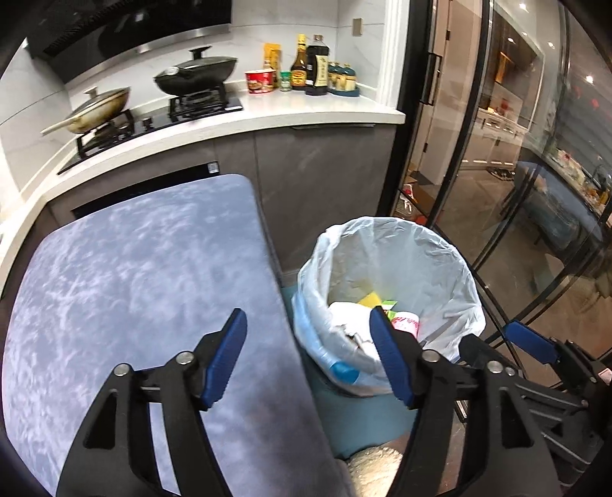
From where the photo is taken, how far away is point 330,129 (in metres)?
0.671

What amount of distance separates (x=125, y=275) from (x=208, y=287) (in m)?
0.151

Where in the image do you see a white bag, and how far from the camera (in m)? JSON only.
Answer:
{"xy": [402, 245], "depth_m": 0.380}

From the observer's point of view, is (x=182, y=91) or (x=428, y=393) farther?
(x=182, y=91)

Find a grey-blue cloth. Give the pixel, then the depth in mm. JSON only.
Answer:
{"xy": [145, 275], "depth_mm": 280}

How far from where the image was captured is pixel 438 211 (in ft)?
2.347

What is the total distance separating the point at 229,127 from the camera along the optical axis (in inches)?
21.91

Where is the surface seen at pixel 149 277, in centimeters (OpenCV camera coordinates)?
(-22.3, 4.1, 27.8)

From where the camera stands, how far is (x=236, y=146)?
61.8 centimetres

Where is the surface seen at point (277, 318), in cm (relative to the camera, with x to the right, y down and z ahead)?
(-3.2, 7.7, 25.2)

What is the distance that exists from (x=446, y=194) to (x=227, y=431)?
821 millimetres

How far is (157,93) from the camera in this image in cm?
76.8

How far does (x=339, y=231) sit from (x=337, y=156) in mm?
512

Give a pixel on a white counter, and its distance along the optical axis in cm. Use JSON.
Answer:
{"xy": [306, 111], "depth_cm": 60.7}

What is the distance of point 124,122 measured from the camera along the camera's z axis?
2.140 ft

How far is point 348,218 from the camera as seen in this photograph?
0.994m

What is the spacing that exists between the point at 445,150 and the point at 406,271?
1822mm

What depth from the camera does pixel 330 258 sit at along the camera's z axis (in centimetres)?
32.8

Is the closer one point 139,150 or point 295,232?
point 139,150

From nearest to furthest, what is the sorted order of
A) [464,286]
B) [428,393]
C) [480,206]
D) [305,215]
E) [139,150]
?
[428,393]
[464,286]
[139,150]
[305,215]
[480,206]
